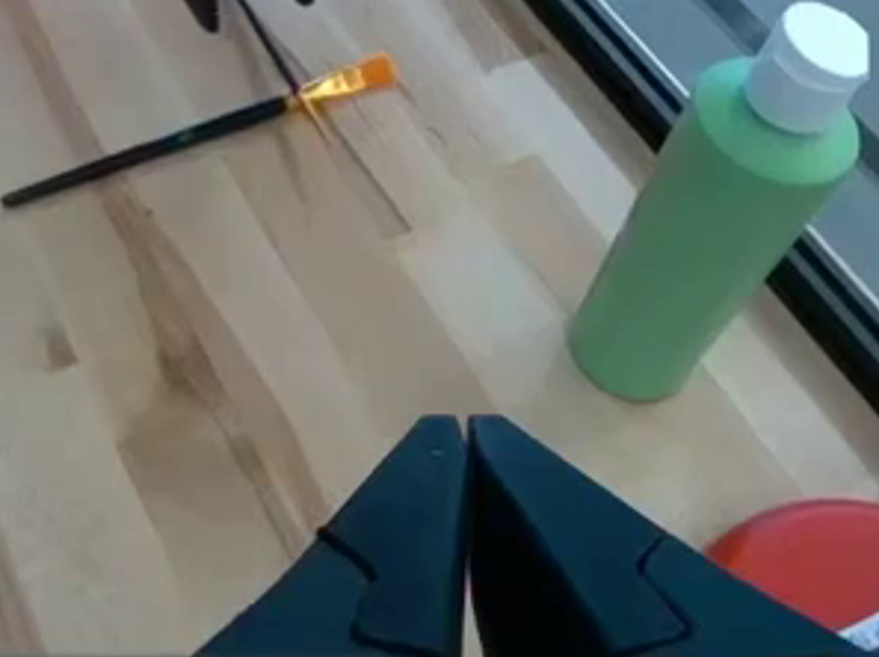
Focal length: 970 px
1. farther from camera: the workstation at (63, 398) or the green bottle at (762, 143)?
workstation
